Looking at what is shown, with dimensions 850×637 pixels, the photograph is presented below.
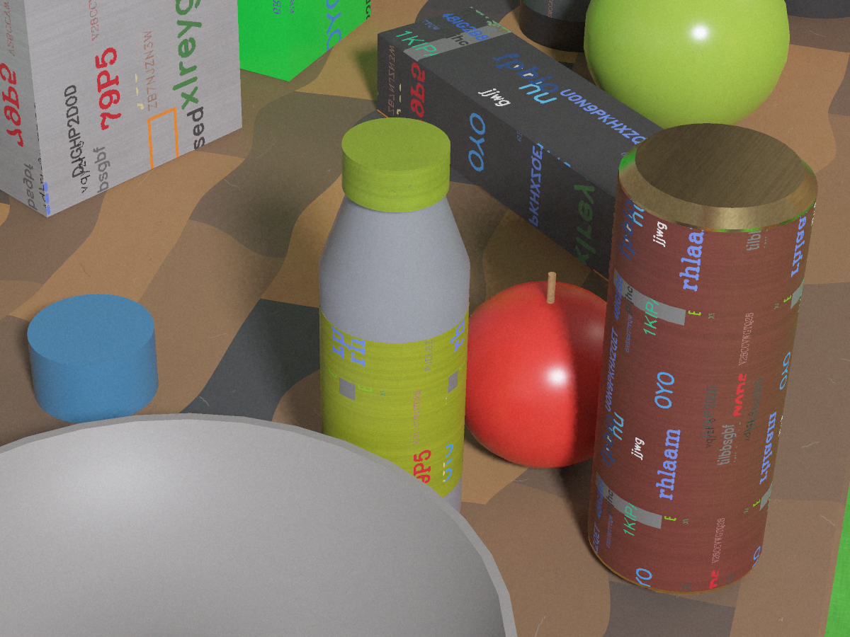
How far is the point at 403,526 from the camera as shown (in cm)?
55.1

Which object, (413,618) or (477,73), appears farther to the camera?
(477,73)

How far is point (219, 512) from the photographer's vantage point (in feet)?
1.88

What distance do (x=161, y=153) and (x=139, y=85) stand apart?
35 millimetres

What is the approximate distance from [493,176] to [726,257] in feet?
0.86

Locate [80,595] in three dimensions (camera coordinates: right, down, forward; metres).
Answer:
(-0.099, 0.080, 0.558)

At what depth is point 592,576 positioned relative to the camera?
58.1 cm

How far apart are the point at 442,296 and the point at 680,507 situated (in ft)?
0.30

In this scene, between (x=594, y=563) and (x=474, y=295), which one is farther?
(x=474, y=295)

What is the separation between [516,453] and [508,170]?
174 mm

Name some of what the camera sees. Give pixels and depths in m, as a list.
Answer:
- can [697, 353]: 0.521 m
- bottle [397, 305]: 0.539 m

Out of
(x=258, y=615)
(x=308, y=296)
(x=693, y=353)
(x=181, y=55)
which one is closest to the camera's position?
(x=693, y=353)

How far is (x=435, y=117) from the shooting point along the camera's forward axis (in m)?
0.78

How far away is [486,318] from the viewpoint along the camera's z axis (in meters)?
0.60

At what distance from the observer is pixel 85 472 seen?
56.9cm

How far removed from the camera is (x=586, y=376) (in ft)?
1.93

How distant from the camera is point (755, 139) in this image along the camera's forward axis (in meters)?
0.53

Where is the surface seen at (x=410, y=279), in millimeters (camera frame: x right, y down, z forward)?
(-4, -11, 537)
